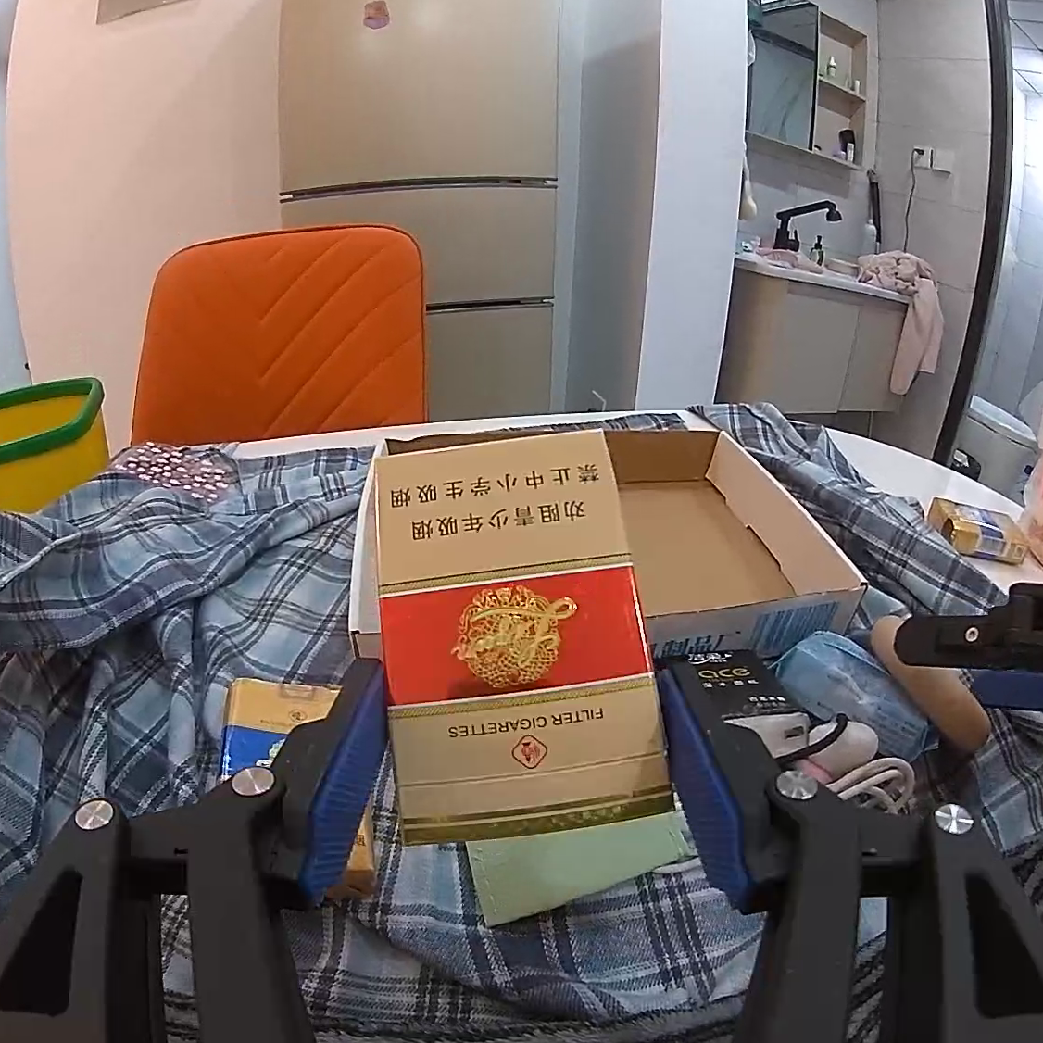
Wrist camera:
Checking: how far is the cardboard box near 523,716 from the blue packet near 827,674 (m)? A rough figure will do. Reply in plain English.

The distance separating the cardboard box near 523,716 and the blue packet near 827,674 is roughly 0.16 metres.

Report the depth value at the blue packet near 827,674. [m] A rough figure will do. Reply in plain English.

The distance between the lens and the blue packet near 827,674 is 0.21 metres.

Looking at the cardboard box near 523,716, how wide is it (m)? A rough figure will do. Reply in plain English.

Width-wise, the cardboard box near 523,716 comes in at 0.05 metres.

